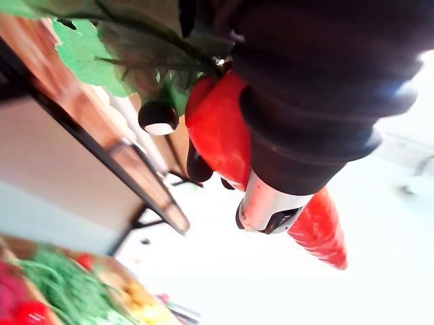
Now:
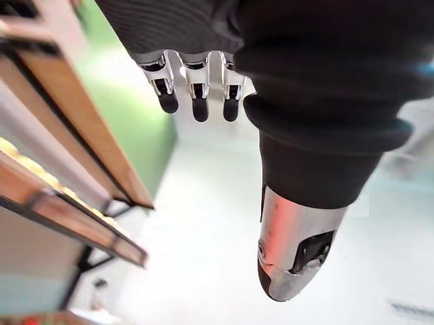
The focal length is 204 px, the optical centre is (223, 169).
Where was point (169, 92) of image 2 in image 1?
moved
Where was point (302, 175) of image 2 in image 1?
on the gripper
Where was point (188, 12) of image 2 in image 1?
moved
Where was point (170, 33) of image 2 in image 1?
moved
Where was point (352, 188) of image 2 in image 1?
on the gripper
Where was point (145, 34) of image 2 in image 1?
moved
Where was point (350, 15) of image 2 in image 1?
on the gripper
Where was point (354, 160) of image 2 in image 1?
on the gripper
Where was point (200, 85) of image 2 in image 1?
moved
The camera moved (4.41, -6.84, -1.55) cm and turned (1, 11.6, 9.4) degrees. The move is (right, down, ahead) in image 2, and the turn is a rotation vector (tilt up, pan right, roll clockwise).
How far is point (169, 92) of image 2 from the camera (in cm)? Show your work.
In image 1: it moved, so can't triangulate
Estimated depth ≈ 16.4 cm
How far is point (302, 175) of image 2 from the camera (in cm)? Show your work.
In image 1: it moves with the camera, so can't triangulate
Estimated depth ≈ 6.8 cm
